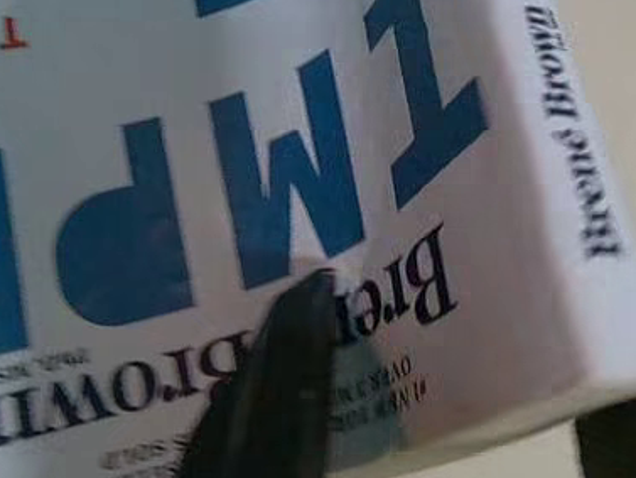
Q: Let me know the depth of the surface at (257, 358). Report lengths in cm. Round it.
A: 8
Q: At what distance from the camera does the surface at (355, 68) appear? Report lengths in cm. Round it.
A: 12
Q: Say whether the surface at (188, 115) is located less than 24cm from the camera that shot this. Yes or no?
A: Yes.
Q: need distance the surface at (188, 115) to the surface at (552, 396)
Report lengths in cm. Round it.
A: 8
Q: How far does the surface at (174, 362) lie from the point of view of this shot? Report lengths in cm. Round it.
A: 12
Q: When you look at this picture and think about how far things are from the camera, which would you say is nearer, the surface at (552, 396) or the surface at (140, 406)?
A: surface at (552, 396)
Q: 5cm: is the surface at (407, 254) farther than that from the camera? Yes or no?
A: Yes.
